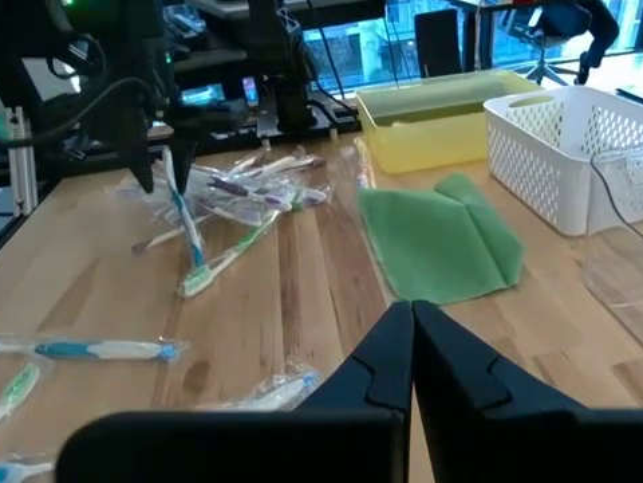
The green cloth located at 445,243 doesn't move. Which way, right or left, does the white perforated plastic basket located at 552,128 need to travel in the image to reach it?
a. left b. right
-> a
Choose right or left: which side of the green-bristled toothbrush located at 16,391 is the green cloth located at 445,243 on in the image?
a. right b. left
-> a
Does the green cloth located at 445,243 span less than 7 centimeters in width?
a. No b. Yes
-> a
With the white perforated plastic basket located at 552,128 as the destination, does the green-bristled toothbrush located at 16,391 travel closer to the camera or farther from the camera?
a. farther b. closer
-> a
Tell me whether the white perforated plastic basket located at 552,128 needs to go down or up in the image to reach the green-bristled toothbrush located at 16,391.
a. down b. up
-> a
In the image, does the white perforated plastic basket located at 552,128 appear up or down from the green cloth located at 445,243?
a. down b. up
-> b
